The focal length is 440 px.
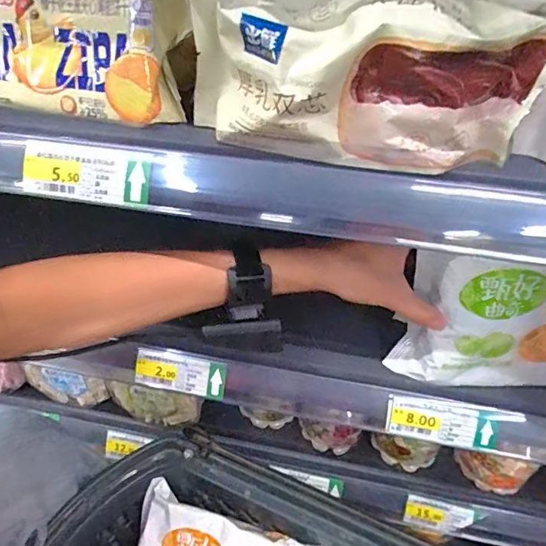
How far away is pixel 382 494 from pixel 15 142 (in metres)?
0.554

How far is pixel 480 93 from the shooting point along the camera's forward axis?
0.845ft

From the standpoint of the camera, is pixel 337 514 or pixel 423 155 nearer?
pixel 423 155

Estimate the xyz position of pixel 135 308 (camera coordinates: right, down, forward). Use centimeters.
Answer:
(-10.8, 2.7, 33.9)

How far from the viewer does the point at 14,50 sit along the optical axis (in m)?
0.300

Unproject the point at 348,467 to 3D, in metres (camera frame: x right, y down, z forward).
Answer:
(0.094, 0.246, 0.578)

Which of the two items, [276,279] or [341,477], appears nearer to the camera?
[276,279]

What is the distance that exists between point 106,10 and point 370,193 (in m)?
0.209

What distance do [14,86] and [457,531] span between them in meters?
0.655

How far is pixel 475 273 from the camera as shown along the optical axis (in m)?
0.373

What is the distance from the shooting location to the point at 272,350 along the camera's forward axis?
444 mm

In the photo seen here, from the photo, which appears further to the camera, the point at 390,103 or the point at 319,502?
the point at 319,502

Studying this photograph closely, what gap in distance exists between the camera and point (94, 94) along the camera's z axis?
301 mm

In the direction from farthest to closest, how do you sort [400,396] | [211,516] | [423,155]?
[211,516] > [400,396] > [423,155]

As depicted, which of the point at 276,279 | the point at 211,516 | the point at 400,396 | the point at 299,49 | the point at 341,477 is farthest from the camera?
the point at 341,477

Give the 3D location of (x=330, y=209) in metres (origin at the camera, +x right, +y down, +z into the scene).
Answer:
(0.037, -0.042, 0.293)

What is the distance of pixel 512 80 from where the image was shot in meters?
0.261

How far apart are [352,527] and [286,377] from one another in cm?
16.6

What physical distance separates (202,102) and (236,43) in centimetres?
5.1

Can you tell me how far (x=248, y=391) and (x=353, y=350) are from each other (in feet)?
0.375

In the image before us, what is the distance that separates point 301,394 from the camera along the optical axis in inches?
17.48

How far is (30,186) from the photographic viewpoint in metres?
0.303

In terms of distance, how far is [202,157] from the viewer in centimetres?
29.9
